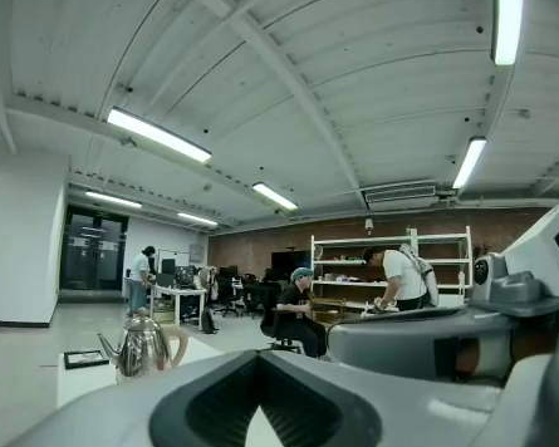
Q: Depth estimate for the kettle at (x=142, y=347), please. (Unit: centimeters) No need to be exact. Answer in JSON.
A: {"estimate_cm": 33}
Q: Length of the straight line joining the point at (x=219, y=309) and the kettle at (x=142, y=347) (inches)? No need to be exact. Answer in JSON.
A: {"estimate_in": 192}
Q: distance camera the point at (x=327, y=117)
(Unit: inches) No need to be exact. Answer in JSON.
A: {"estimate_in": 83}
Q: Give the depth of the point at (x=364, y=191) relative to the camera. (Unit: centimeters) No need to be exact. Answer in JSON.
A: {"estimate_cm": 362}
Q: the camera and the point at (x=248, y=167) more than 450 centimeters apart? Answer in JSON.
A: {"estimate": false}
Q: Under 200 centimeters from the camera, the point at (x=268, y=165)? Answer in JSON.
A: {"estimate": false}
